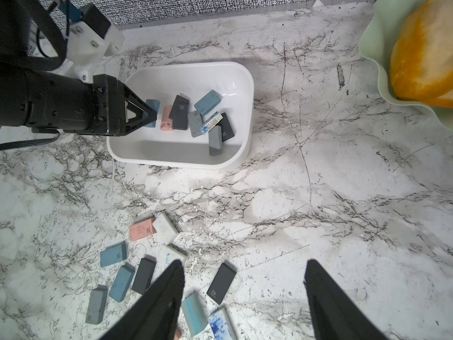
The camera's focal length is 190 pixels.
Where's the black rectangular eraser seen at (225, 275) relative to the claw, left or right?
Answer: Left.
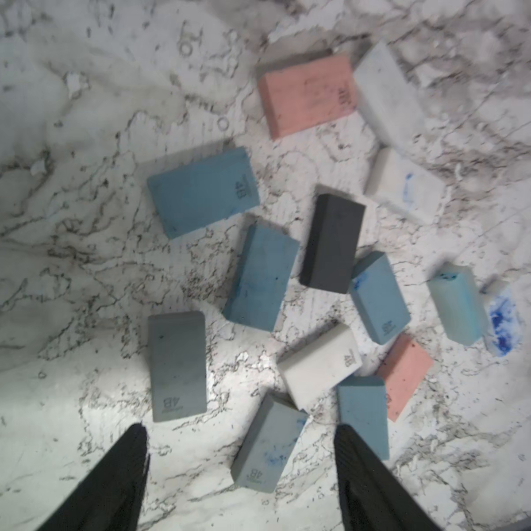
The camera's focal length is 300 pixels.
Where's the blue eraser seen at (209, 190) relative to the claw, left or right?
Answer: Left.
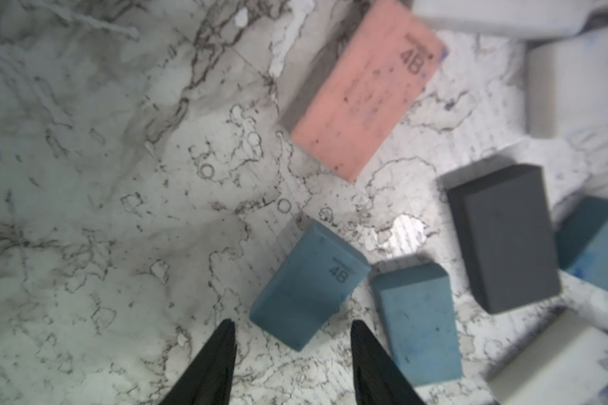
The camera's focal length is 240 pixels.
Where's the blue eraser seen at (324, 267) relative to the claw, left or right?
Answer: Right.
